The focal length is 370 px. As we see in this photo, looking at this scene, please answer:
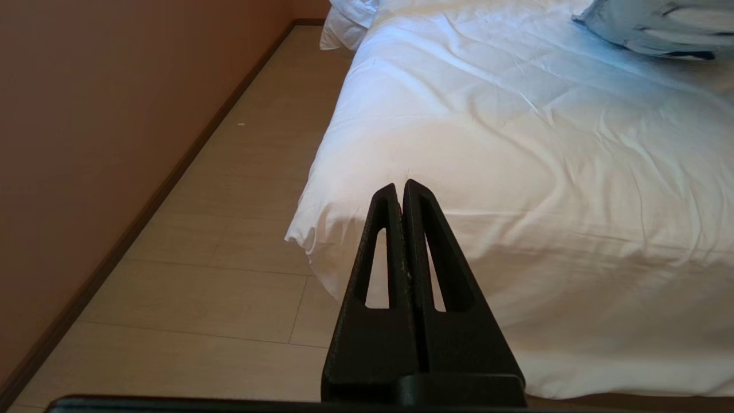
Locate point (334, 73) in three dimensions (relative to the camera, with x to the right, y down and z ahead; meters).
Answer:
(-0.161, -0.685, 1.834)

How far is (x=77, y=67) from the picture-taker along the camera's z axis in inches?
36.71

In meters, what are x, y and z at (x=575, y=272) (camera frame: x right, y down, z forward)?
(0.231, 0.067, 0.409)

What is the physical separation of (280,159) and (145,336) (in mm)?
714

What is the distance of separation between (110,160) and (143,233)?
0.235 meters

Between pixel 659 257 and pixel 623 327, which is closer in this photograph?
pixel 659 257

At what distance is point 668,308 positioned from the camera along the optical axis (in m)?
0.420

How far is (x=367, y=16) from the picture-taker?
1166 mm

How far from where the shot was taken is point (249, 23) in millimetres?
1823

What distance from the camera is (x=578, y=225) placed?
1.285ft

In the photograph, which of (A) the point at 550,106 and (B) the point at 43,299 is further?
(B) the point at 43,299

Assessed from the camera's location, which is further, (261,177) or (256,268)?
(261,177)

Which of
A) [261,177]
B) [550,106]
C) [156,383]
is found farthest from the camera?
[261,177]

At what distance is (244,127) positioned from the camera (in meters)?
1.525

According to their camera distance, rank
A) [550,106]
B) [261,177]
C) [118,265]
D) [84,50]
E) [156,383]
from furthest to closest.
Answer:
[261,177] > [118,265] > [84,50] > [156,383] > [550,106]

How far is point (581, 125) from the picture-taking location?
0.472 meters

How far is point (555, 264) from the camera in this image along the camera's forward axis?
16.09 inches

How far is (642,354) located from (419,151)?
0.391 meters

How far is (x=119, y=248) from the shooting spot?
42.19 inches

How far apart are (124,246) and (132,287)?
0.498ft

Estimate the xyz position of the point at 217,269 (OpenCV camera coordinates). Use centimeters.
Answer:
(-41.4, 15.9, 103.2)

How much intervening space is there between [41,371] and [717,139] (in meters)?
1.336

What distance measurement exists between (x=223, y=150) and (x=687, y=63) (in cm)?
134.6
